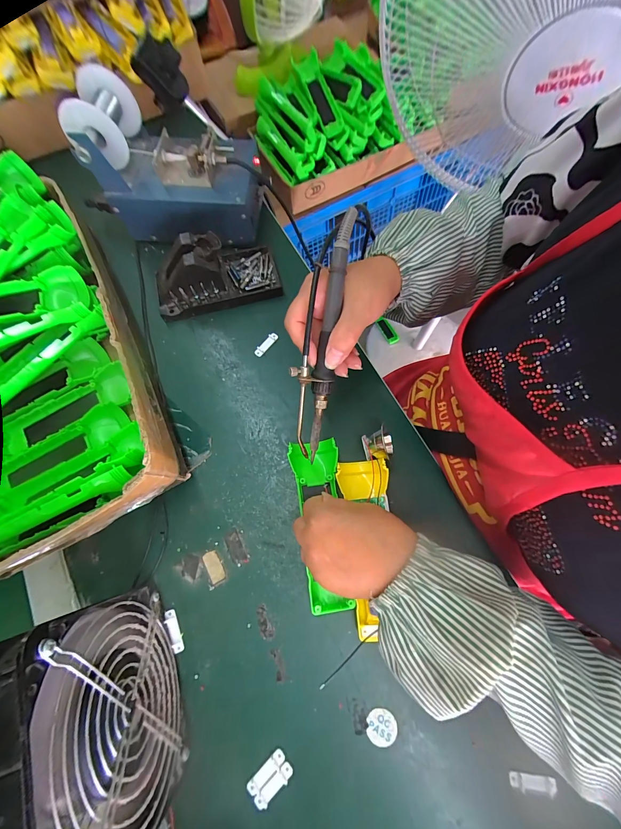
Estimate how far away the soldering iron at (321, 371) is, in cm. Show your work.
Edges: (348, 209), (311, 463)
True span across the line of sight ≈ 21.4 cm
Span in the image = √((348 - 311)² + (463 - 209)²) = 257 px
Focal length ≈ 310 px
Depth = focal length · true span / span in the image = 310 · 21.4 / 257 = 25.8 cm
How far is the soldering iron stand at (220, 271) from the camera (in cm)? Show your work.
Edges: (157, 277), (279, 277)
True span across the line of sight ≈ 15.4 cm
Span in the image = 279 - 157 = 122 px
Depth = focal length · true span / span in the image = 310 · 15.4 / 122 = 39.1 cm
